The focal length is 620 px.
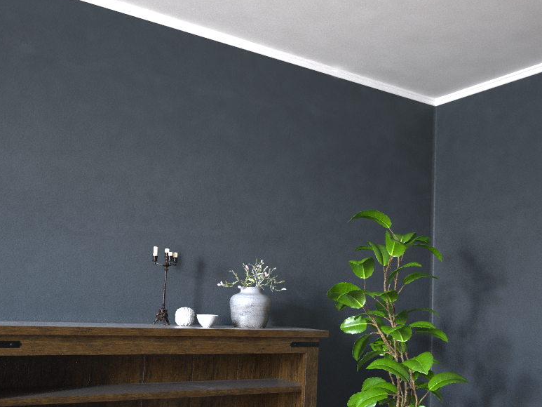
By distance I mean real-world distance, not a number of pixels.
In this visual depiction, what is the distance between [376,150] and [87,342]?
8.36 feet

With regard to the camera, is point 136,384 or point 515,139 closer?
point 136,384

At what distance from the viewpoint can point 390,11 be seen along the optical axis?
3570mm

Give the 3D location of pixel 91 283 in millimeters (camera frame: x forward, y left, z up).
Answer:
(3433, 976, -439)

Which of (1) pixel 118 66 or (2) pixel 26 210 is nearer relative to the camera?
(2) pixel 26 210

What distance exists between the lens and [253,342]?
11.2 ft

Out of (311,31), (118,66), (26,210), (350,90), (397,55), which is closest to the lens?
(26,210)

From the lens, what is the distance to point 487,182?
443cm

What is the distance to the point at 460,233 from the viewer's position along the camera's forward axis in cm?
459

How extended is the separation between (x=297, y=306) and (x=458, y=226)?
1.43m

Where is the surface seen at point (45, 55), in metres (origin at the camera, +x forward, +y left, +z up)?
(3.45, 1.21, 0.80)

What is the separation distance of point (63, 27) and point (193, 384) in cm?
210

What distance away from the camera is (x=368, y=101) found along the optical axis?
15.1ft

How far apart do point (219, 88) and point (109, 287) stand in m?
1.41

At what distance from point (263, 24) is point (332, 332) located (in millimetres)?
2063

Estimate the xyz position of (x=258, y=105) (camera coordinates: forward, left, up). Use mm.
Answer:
(4114, 81, 640)

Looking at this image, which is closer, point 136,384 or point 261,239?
point 136,384

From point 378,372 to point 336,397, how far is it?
16.1 inches

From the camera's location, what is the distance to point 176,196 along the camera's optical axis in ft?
12.3

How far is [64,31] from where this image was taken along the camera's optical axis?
352 centimetres

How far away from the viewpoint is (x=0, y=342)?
9.13ft

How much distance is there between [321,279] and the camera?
4224 millimetres

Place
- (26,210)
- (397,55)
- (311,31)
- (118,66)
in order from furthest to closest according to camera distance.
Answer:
(397,55) → (311,31) → (118,66) → (26,210)
